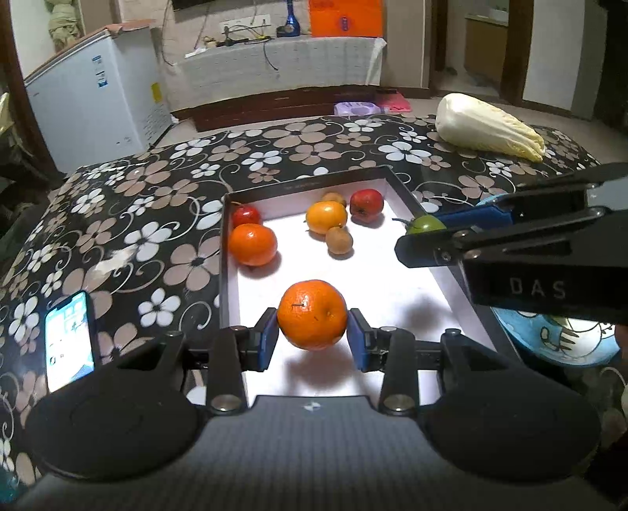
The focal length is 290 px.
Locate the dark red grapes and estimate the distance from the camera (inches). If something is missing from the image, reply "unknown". unknown
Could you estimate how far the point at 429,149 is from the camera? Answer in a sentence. The point at 429,149 is at a depth of 16.2 in.
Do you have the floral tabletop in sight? Yes
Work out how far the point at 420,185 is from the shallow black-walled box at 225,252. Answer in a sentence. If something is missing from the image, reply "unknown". The point at 420,185 and the shallow black-walled box at 225,252 sit about 9.5 in from each other.
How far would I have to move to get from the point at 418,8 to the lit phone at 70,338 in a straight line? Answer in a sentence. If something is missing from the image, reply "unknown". Taking depth into account, the point at 418,8 and the lit phone at 70,338 are 92.8 in apart.
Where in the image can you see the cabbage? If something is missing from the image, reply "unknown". 487,128
